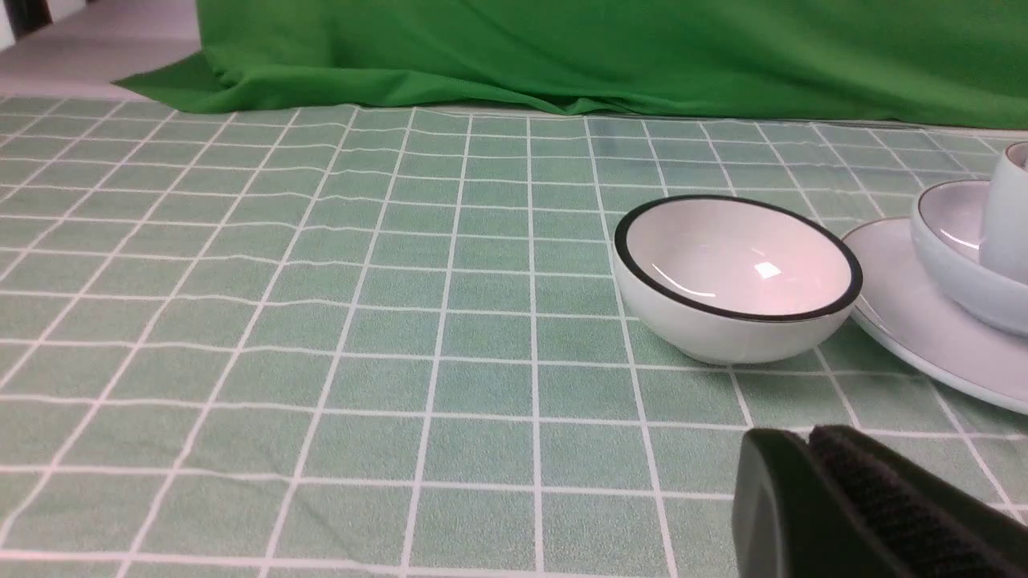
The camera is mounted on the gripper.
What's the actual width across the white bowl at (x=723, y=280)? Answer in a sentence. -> The estimated width of the white bowl at (x=723, y=280) is 10.7 cm.
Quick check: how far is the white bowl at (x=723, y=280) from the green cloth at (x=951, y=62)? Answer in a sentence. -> From the white bowl at (x=723, y=280) to the green cloth at (x=951, y=62) it is 40.5 cm.
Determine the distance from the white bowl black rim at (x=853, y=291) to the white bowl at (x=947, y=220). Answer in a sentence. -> The 3D distance between the white bowl black rim at (x=853, y=291) and the white bowl at (x=947, y=220) comes to 13.6 cm.
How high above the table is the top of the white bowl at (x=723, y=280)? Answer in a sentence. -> Measured up from the table, the highest point of the white bowl at (x=723, y=280) is at 5.2 cm.
